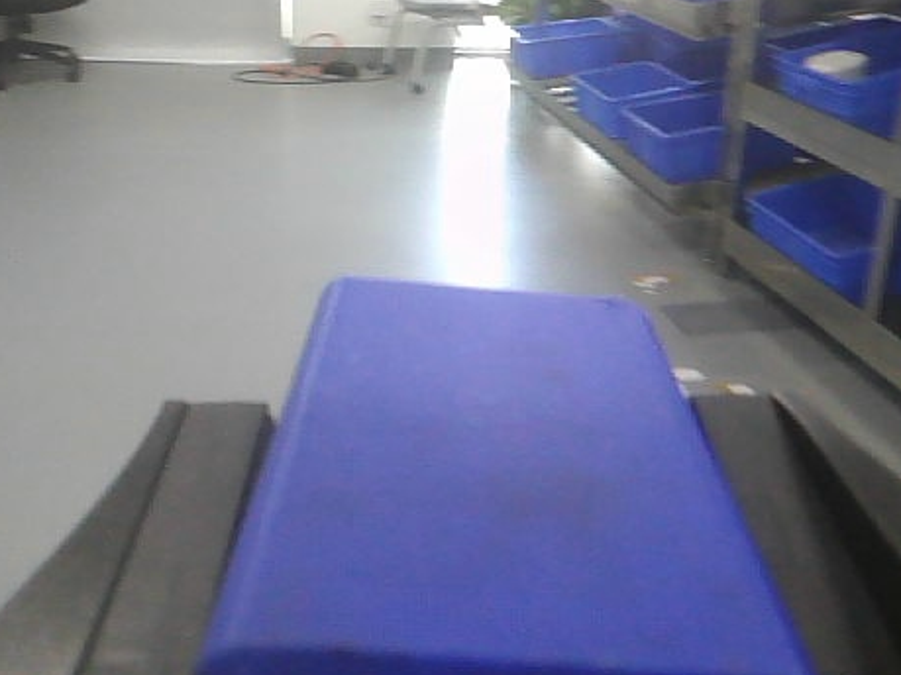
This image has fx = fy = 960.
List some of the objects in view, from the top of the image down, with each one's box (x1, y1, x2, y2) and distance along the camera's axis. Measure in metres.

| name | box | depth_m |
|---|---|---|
| blue plastic bin | [571, 61, 713, 139] | 3.534 |
| blue plastic bin | [624, 92, 797, 182] | 2.788 |

